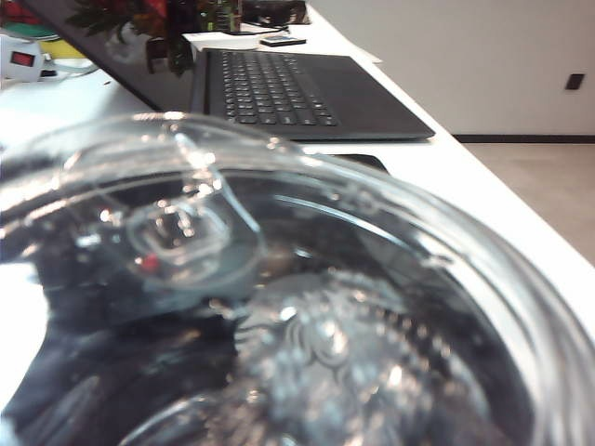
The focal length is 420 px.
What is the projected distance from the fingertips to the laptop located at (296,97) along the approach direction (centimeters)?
37.8
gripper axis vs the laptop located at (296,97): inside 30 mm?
yes
